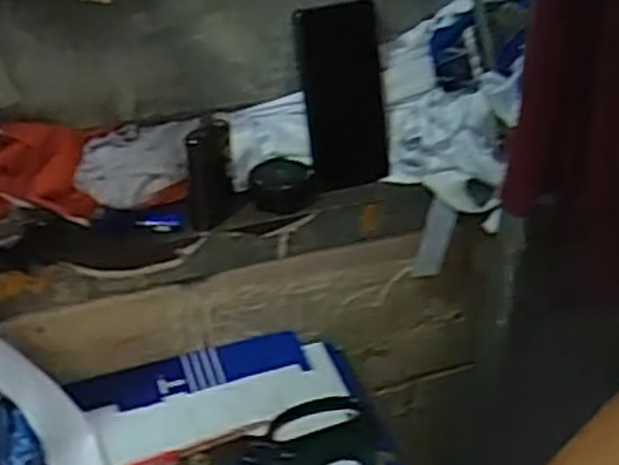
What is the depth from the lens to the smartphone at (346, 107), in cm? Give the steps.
Edges: (332, 4), (354, 187)
True size across the view ≈ 17.0 cm
Apparent size = √((354 - 332)² + (187 - 4)²) = 184 px
Focal length ≈ 810 px
Depth = focal length × true size / apparent size = 810 × 17.0 / 184 = 74.8 cm
